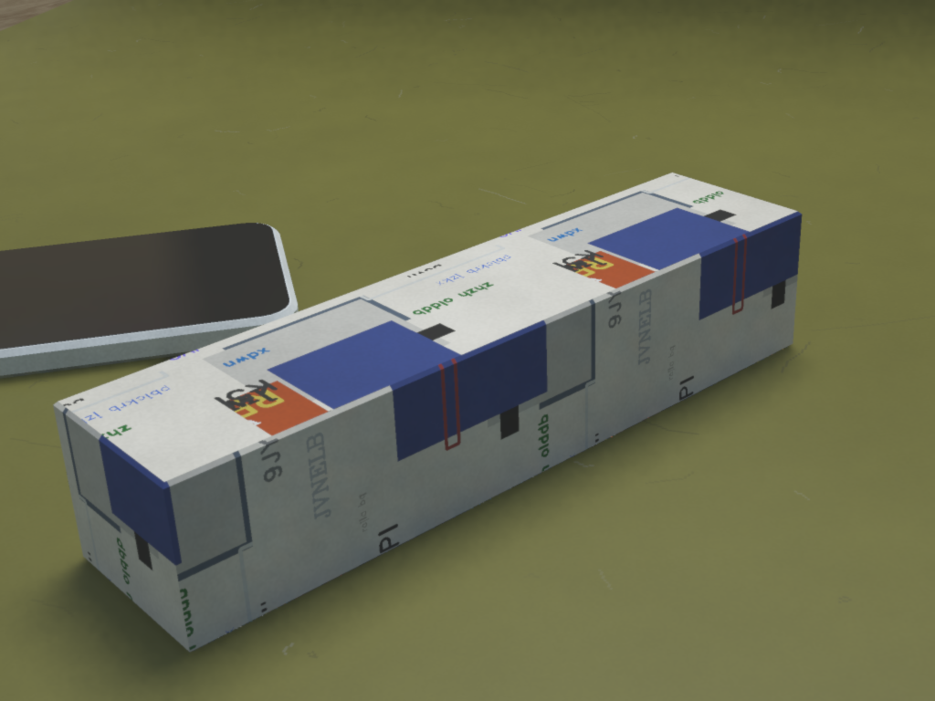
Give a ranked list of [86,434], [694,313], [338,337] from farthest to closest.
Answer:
[694,313] > [338,337] > [86,434]

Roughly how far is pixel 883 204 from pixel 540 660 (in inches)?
9.78

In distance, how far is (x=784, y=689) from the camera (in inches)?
9.68

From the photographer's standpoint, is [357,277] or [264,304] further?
[357,277]

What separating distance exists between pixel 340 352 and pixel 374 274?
130mm

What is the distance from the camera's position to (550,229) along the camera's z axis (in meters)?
0.341

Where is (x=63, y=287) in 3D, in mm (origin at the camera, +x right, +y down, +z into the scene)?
(-113, -18, 394)

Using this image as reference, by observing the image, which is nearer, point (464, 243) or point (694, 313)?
point (694, 313)

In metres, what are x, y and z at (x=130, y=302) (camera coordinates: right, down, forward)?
(-0.092, -0.013, 0.383)

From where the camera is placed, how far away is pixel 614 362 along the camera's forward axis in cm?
31.6

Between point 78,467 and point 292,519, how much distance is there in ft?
0.146

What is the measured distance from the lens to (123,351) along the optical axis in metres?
0.367

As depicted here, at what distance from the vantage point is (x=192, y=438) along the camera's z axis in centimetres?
25.8

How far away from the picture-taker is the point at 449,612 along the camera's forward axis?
0.269m

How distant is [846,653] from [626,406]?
88 millimetres

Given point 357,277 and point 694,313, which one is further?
point 357,277

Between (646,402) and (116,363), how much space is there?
0.140 meters

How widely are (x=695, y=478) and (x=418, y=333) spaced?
0.228 ft

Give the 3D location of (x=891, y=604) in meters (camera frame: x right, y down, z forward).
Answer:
(0.080, 0.048, 0.266)

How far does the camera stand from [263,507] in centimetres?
26.1

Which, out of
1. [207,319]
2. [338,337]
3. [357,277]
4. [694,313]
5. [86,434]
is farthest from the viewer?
[357,277]

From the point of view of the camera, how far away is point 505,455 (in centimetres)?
30.1

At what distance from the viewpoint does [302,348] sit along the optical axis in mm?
289
